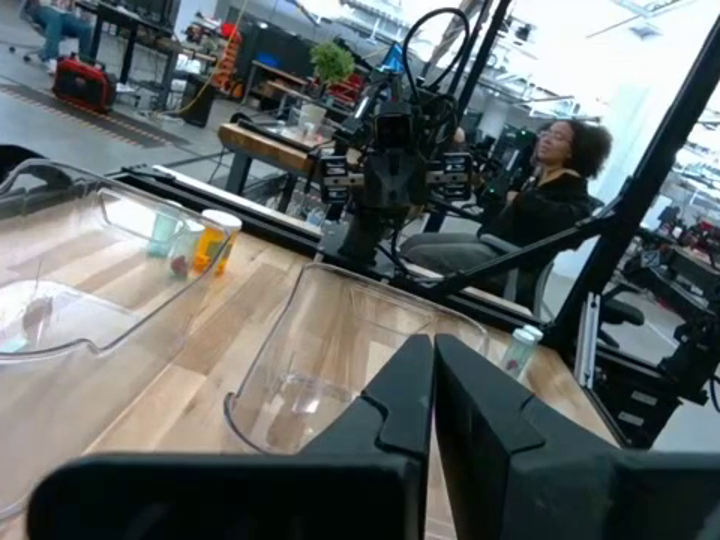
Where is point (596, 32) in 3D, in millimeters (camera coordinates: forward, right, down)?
(4115, 2079, -2092)

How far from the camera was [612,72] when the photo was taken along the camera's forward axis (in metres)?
4.126

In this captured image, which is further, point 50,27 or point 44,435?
point 50,27

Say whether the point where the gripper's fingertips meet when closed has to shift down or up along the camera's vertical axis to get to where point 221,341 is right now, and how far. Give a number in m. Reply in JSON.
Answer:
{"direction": "down", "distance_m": 0.047}

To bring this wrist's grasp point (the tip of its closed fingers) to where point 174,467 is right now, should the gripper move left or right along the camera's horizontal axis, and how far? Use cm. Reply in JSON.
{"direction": "left", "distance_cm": 3.1}

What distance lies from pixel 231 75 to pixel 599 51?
332.6 cm

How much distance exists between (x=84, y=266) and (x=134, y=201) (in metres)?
0.181

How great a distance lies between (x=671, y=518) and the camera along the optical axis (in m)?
0.033

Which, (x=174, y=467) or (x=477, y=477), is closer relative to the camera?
(x=174, y=467)

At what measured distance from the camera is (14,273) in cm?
44.8

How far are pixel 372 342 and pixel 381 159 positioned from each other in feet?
0.767

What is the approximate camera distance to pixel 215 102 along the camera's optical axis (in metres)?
4.815

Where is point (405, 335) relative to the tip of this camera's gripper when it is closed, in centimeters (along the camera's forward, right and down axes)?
(50.3, 4.1, 6.2)

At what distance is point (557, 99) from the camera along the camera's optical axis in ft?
14.096

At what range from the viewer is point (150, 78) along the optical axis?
483.2 centimetres

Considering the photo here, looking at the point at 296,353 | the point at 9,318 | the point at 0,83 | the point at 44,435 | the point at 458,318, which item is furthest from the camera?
the point at 0,83

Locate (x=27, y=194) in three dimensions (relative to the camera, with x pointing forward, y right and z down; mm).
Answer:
(556, -363, -83)

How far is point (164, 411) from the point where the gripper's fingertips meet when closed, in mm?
311

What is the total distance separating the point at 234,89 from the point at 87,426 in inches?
185.77

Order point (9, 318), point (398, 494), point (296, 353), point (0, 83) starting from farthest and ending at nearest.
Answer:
point (0, 83), point (296, 353), point (9, 318), point (398, 494)

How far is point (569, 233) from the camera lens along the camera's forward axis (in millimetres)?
723

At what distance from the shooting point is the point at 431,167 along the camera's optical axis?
0.623 meters

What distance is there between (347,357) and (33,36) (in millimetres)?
5813

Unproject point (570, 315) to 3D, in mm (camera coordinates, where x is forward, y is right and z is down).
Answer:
(756, 339, 73)

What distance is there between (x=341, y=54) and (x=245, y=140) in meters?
1.016

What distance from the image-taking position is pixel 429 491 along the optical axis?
37.1 cm

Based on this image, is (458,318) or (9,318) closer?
(9,318)
